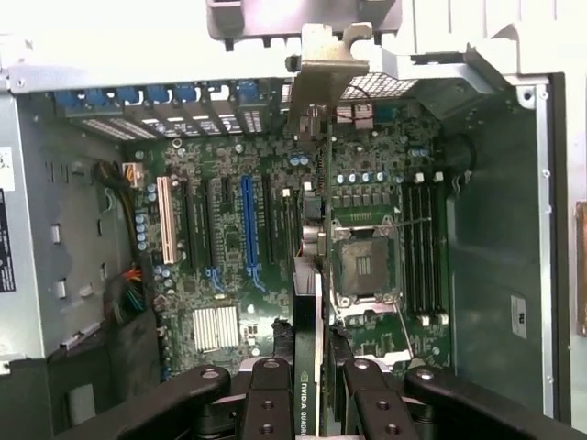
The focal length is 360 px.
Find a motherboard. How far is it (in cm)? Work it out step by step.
Pixel: (218, 201)
Endpoints: (139, 250), (445, 232)
Span in the image = sqrt((445 - 139)**2 + (250 - 232)**2) = 307 px
Physical span ~ 31.7 cm
Depth = focal length * physical span / span in the image = 360 * 31.7 / 307 = 37.2 cm
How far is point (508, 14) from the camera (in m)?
0.394
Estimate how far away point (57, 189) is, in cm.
25.2
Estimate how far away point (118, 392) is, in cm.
26.9
